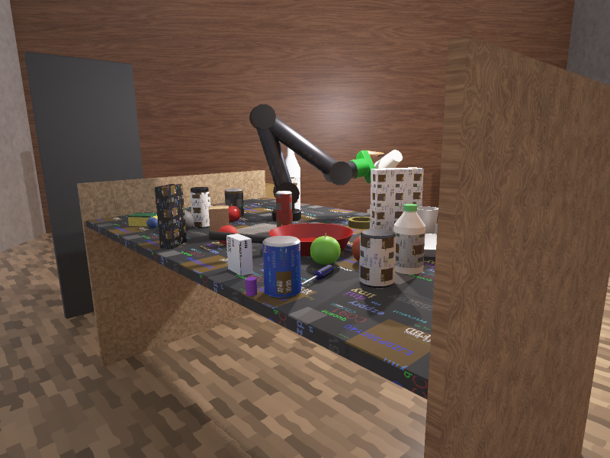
1. Is the surface at <242, 240> less than 200 cm away from where the picture was taken?
A) No
B) Yes
B)
2. How far away does the can at pixel <235, 198> sit from the point where this was shot?
A) 88 cm
B) 160 cm
B)
3. Depth check: which is nearer the camera, the surface at <9, 430> or the box at pixel <239, 254>?
A) the surface at <9, 430>
B) the box at pixel <239, 254>
B)
